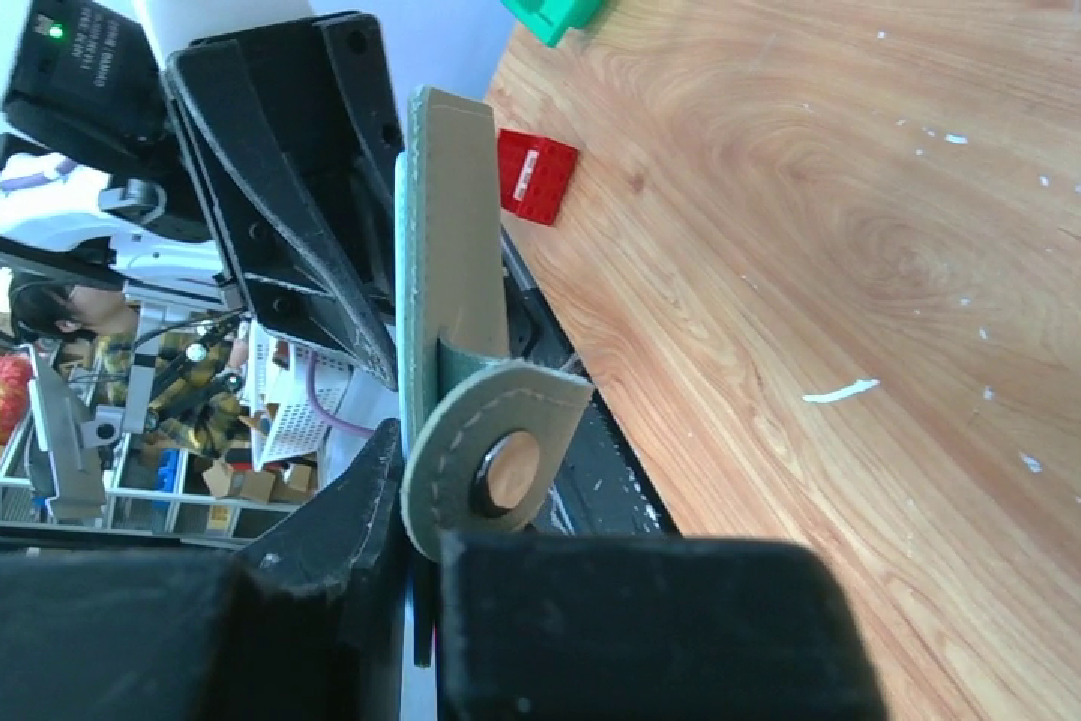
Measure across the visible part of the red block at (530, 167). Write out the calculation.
True size ≈ 6.4 cm
Edges: (516, 216), (541, 135)
Apparent size = sqrt((541 - 516)^2 + (216 - 135)^2) = 85 px
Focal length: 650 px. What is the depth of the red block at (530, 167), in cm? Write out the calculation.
Distance = focal length * true size / apparent size = 650 * 6.4 / 85 = 48.9 cm
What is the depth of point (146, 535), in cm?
406.5
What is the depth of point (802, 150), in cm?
31.1
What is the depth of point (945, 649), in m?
0.218
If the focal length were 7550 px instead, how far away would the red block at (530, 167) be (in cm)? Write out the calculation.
Distance = focal length * true size / apparent size = 7550 * 6.4 / 85 = 568.5 cm
